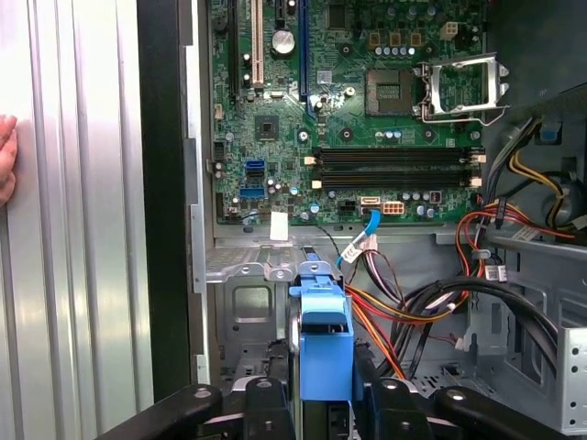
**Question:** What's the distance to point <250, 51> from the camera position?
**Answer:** Its depth is about 32.3 cm.

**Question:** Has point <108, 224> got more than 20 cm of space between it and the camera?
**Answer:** Yes.

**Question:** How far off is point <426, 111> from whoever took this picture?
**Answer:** The depth is 33.0 cm.

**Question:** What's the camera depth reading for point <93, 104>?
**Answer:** I'd say 34.1 cm.

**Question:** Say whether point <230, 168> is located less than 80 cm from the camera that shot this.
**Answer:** Yes.

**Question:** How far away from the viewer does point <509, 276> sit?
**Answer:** It's roughly 29.9 cm from the lens.

